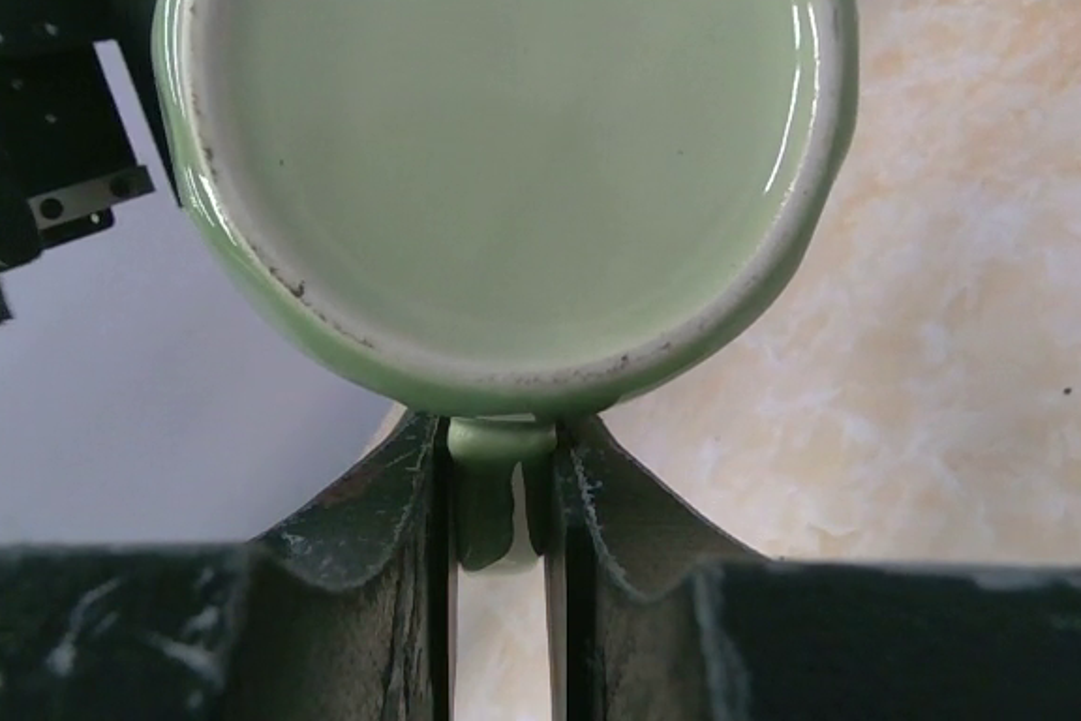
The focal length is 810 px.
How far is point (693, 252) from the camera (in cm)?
10.1
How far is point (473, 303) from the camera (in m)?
0.099
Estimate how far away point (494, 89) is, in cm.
10.0
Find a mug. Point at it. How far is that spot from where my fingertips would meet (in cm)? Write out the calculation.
Where the fingertips would meet: at (509, 390), depth ≈ 14.9 cm
Mug: at (505, 19), depth ≈ 10.0 cm
Forward = object depth − fingertip depth = 10.0 − 14.9 = -4.9 cm
Right of the fingertips ≈ 0.1 cm
Down from the fingertips ≈ -5.2 cm
Straight-line distance = √(forward² + right² + down²) = √((-4.9)² + 0.1² + (-5.2)²) = 7.1 cm
